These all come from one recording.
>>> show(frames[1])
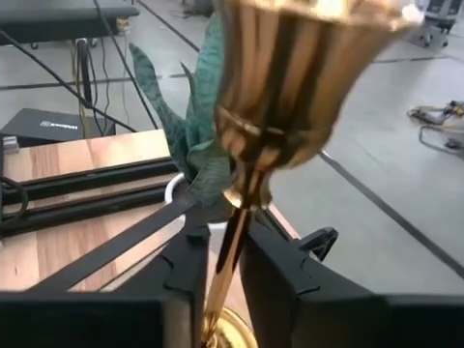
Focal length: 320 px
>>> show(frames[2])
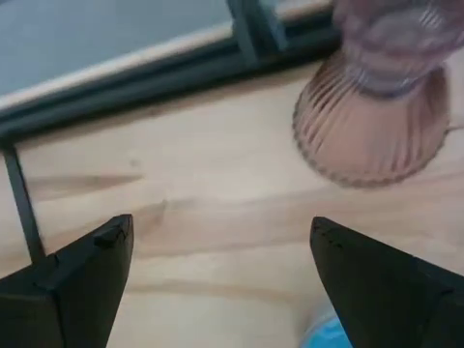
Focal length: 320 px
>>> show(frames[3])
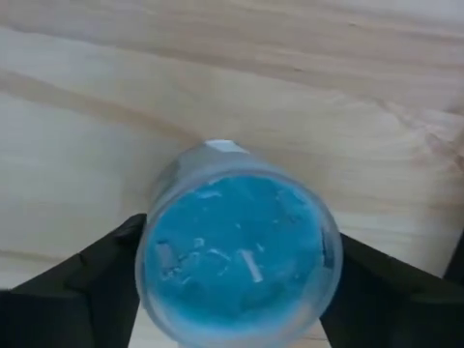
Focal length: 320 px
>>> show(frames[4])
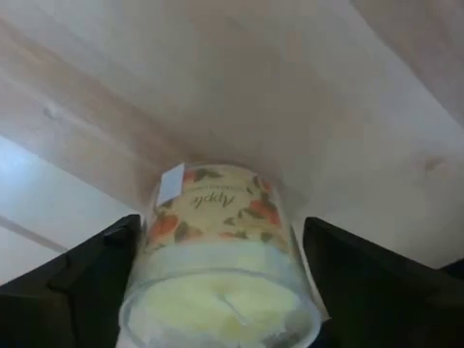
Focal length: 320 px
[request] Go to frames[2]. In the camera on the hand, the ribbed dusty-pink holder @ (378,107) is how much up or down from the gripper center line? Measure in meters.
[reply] Estimate: 0.031 meters up.
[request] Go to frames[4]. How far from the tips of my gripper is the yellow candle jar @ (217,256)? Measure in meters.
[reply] 0.031 meters.
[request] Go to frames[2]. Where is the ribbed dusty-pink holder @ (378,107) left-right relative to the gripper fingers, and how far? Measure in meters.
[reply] Maybe 0.083 meters to the right.
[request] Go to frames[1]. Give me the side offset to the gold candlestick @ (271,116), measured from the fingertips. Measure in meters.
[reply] Maybe 0.006 meters to the right.
